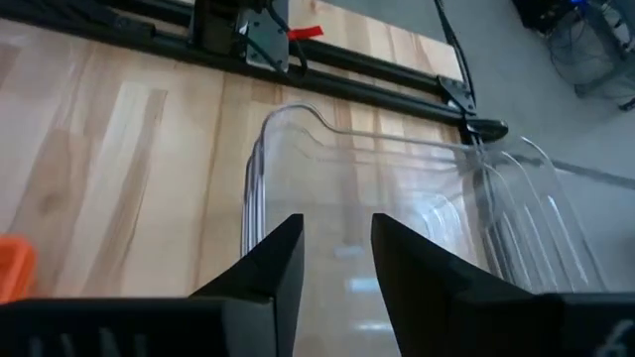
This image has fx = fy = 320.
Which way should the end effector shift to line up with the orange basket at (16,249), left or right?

Left.

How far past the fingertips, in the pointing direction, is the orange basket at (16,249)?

6.8cm.

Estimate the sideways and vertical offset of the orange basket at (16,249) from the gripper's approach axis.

Left 19.0cm / down 5.3cm.

